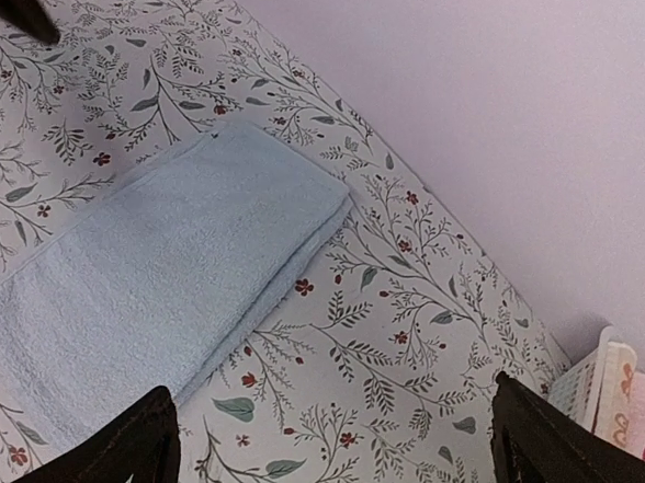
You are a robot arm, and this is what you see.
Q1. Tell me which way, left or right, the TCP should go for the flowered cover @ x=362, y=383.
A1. right

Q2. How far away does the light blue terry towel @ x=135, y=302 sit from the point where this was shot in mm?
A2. 262 mm

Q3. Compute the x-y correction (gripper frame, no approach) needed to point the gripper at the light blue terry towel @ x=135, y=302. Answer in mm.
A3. left 155 mm; down 85 mm

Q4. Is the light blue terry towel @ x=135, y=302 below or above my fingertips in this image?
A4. above

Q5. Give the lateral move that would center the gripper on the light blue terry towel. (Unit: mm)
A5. left 155 mm

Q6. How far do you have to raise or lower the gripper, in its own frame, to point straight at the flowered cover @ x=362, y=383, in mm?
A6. down 177 mm

